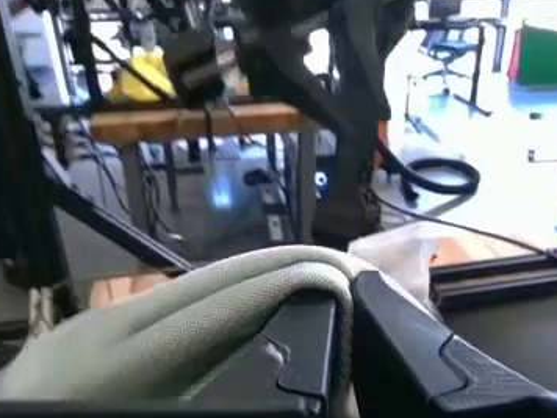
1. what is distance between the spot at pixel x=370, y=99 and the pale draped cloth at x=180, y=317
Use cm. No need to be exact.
~25 cm.
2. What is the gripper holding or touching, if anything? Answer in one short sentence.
The gripper is holding a pale, greyish-green piece of fabric.
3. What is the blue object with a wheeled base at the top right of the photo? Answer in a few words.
A blue office chair
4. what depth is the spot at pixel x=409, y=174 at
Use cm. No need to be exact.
~299 cm.
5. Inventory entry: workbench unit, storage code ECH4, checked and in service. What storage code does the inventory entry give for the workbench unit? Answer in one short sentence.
The storage code is ECH4.
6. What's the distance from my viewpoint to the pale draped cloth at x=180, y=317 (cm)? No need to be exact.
~9 cm.
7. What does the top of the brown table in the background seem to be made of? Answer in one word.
Wood
